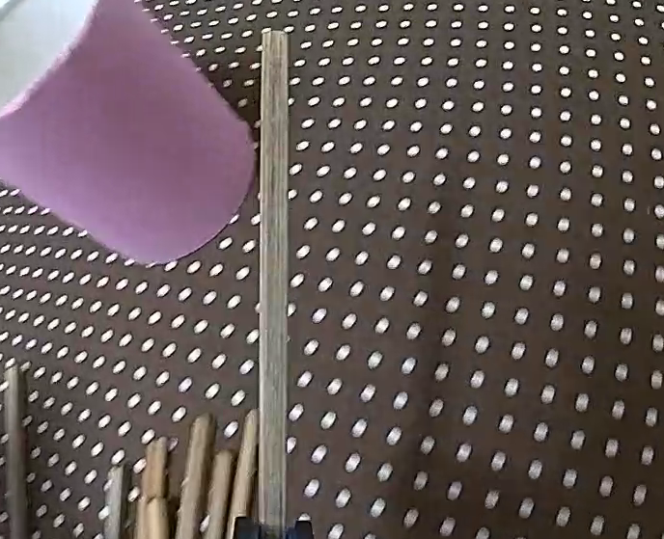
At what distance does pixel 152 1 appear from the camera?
332mm

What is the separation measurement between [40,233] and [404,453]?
21.3 cm

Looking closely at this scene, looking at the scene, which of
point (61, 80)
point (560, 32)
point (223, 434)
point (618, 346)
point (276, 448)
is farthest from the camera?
point (560, 32)

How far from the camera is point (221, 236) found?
236mm

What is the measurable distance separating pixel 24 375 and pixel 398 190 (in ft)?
0.60

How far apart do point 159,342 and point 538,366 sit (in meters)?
0.14

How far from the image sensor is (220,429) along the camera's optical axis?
0.20 metres

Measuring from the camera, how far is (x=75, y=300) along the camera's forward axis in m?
0.25

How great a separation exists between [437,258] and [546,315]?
0.139 feet

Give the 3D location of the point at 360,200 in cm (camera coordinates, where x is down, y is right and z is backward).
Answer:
(-2.6, 1.1, -22.3)

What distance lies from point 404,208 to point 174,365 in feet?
0.34

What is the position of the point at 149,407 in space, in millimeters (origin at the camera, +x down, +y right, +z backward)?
(52, -70, -215)

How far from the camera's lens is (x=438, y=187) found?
215 millimetres

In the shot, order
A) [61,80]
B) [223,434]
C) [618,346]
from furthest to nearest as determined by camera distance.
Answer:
[223,434]
[618,346]
[61,80]

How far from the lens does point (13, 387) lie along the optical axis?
241 millimetres

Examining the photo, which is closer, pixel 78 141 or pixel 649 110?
pixel 78 141

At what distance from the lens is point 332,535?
0.18 meters

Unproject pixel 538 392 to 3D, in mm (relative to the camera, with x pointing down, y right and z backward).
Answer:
(36, 65, -175)

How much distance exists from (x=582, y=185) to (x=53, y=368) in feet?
0.75

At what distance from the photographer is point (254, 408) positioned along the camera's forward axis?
0.662 ft

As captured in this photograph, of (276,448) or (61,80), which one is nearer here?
(276,448)

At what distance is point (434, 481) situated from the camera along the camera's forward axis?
0.568 ft
